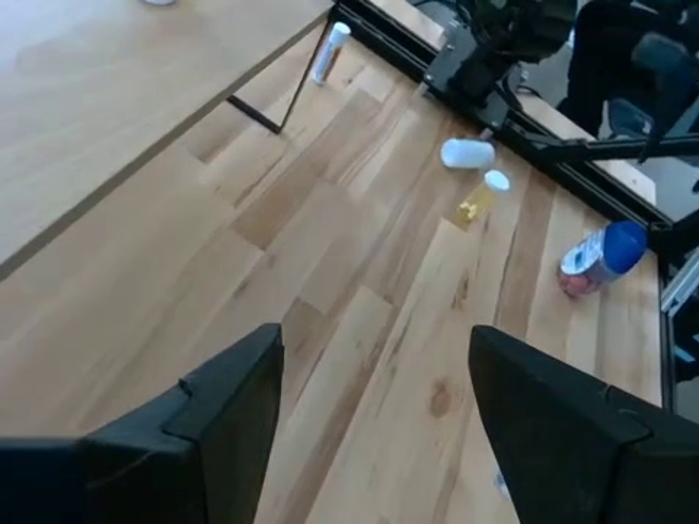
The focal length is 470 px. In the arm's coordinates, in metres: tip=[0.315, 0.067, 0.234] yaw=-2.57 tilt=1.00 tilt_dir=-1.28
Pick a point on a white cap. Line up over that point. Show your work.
White cap: at (495, 179)
Spot straight below the gripper: (206, 498)
Error right in the image ≈ 0.245 m
Error up in the image ≈ 0.312 m
Image right, in the arm's axes = (cos(yaw), sin(yaw)) = (cos(-2.57), sin(-2.57)) = (-0.841, -0.541)
Image up, in the arm's axes = (-sin(yaw), cos(yaw)) = (0.541, -0.841)
Move = error right * image right + error up * image up = 0.245 * (-0.841, -0.541) + 0.312 * (0.541, -0.841) = (-0.037, -0.395) m
Goal = tip + move = (0.315, 0.067) + (-0.037, -0.395) = (0.278, -0.328) m
Length of the move = sqrt((-0.037)^2 + (-0.395)^2) = 0.397 m
Lined up before the move (within 0.02 m)? 0.397 >= 0.02, so no
